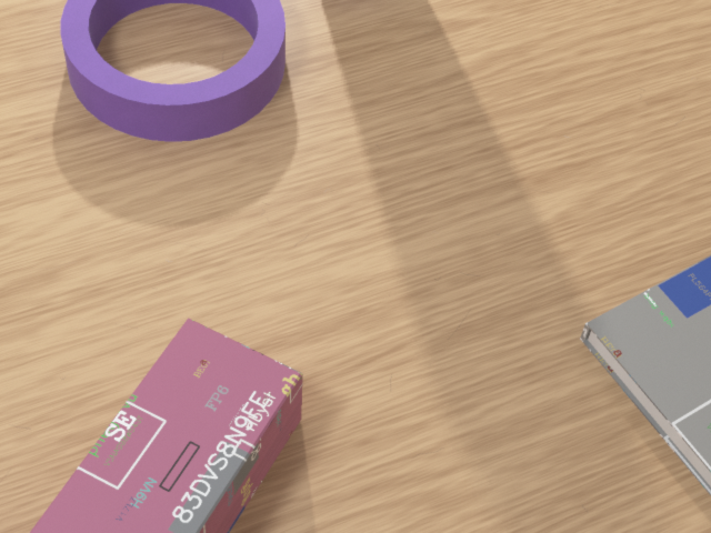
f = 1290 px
### Depth estimate for the surface at (x=53, y=34), please.
Around 24.0 in.

### Of the two, the surface at (x=91, y=509) and the surface at (x=281, y=282), which one is farther back?
The surface at (x=281, y=282).

### Let me know the depth of the surface at (x=680, y=341).
Around 20.2 in.

### Range to the surface at (x=613, y=322)?
Around 20.3 in.

### does the camera sit more than 10 in from the surface at (x=606, y=338)
Answer yes or no.
Yes.

### What distance separates the surface at (x=613, y=322) from the surface at (x=53, y=34)?
Around 11.6 in.

### what is distance of the surface at (x=651, y=321) to the camera
Around 20.4 in.

